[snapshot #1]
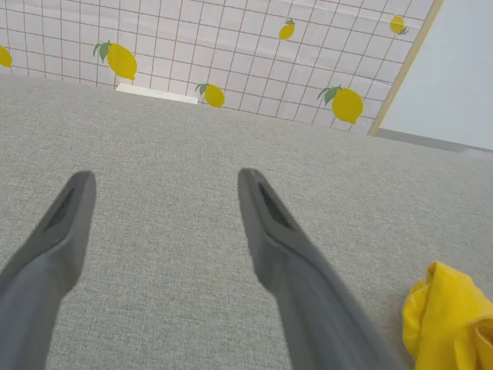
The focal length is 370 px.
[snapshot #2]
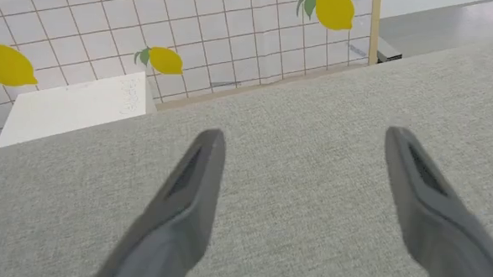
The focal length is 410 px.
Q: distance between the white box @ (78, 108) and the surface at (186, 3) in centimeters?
25.3
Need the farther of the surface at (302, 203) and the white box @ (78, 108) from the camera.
white box @ (78, 108)
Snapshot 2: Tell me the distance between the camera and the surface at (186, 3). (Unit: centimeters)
71.2
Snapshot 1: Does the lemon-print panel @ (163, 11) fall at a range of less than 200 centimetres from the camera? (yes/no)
Yes
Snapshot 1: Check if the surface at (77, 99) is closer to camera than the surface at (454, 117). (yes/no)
Yes
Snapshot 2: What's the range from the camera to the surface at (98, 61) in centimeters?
74.3
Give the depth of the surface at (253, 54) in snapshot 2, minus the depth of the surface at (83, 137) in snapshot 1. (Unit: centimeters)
48.0
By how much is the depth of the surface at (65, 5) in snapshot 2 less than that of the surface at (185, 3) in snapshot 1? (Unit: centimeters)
13.3
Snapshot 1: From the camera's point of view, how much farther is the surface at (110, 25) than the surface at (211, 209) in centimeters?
53.2
